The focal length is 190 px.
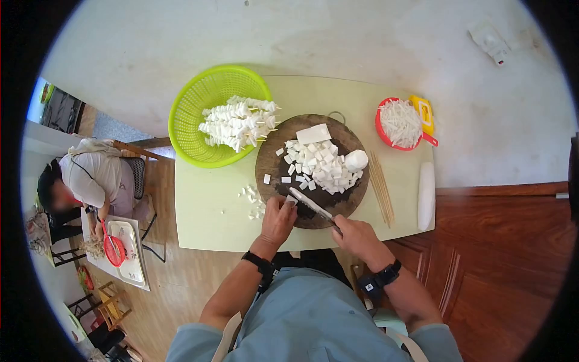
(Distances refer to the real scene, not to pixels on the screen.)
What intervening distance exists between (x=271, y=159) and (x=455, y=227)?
676 millimetres

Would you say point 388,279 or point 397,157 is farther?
point 397,157

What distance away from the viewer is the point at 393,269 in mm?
322

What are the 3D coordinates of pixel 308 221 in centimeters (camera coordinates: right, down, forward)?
(1.8, 12.1, 51.4)

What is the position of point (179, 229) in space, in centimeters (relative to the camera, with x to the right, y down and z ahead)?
(-39.7, 16.3, 49.2)

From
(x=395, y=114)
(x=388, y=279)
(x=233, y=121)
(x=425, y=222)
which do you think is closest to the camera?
(x=388, y=279)

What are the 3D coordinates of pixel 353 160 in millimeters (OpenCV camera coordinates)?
(135, -48, 473)

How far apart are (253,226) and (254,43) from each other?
20.58 inches

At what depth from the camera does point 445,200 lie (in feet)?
1.811

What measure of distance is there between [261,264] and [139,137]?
4.381 ft

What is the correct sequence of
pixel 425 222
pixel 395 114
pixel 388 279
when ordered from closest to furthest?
pixel 388 279
pixel 395 114
pixel 425 222

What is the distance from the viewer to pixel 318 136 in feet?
1.673

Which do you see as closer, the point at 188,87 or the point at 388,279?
the point at 388,279

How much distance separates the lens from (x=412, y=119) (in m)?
0.479

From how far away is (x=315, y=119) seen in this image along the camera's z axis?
0.536 metres

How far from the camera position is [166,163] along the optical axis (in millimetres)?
1100

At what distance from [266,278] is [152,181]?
1268mm

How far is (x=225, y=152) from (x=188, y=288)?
1259mm

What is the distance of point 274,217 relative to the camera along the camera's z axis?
1.408 feet

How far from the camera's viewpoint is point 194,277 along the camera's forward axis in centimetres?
108.8

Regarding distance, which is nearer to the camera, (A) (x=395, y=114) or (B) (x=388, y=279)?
(B) (x=388, y=279)

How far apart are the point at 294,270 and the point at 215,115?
496mm

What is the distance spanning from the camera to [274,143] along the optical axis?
0.510 m
